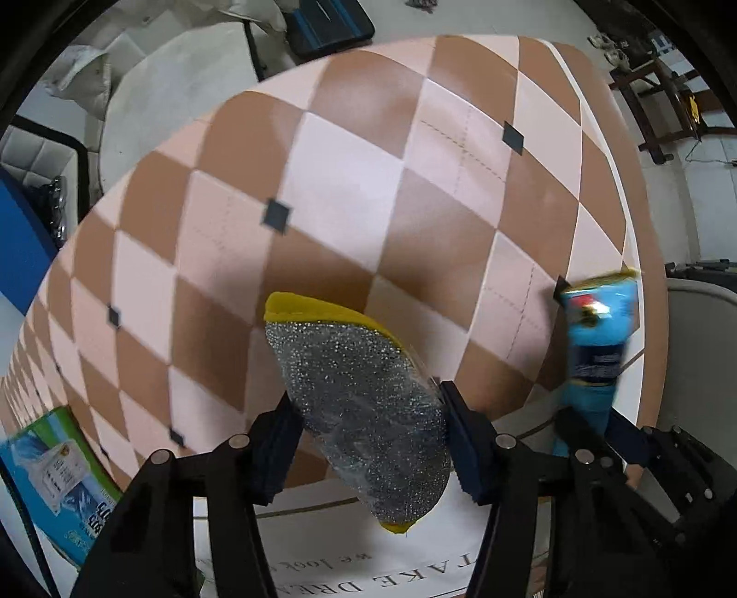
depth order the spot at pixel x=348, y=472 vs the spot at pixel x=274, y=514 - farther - The spot at pixel x=274, y=514
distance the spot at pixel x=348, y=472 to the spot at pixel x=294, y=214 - 0.112m
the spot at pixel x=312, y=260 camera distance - 0.127m
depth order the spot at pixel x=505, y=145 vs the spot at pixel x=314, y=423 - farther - The spot at pixel x=505, y=145
